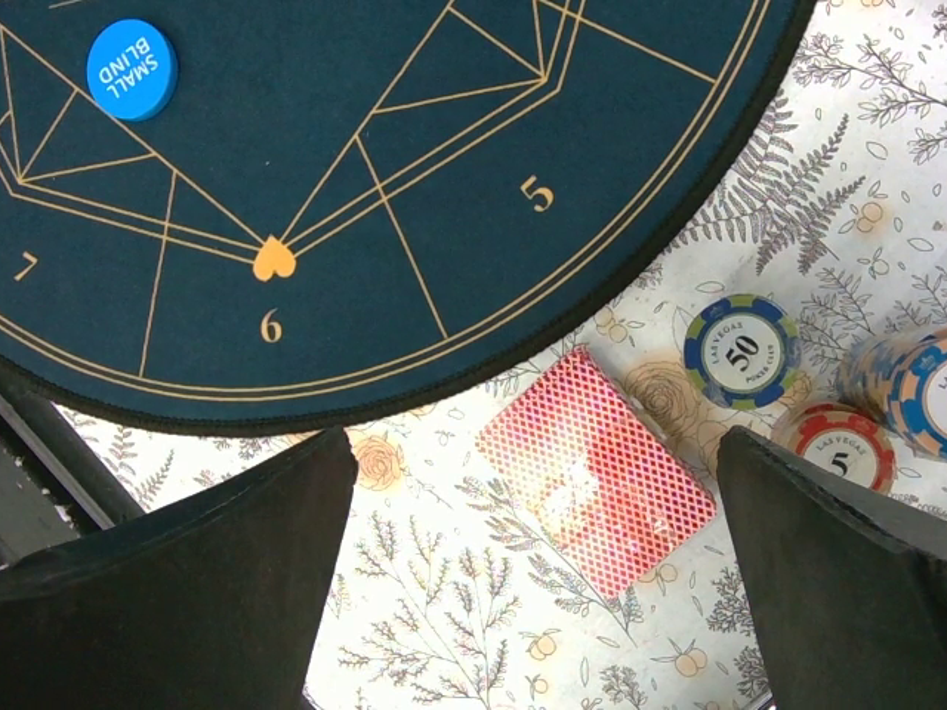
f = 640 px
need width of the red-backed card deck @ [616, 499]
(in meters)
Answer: 0.062 meters
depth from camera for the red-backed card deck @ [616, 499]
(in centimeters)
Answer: 27.7 centimeters
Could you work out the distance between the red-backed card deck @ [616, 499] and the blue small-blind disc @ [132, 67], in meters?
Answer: 0.324 meters
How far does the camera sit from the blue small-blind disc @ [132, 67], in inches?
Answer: 12.8 inches
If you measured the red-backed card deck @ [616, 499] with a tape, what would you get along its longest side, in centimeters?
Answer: 9.2 centimeters
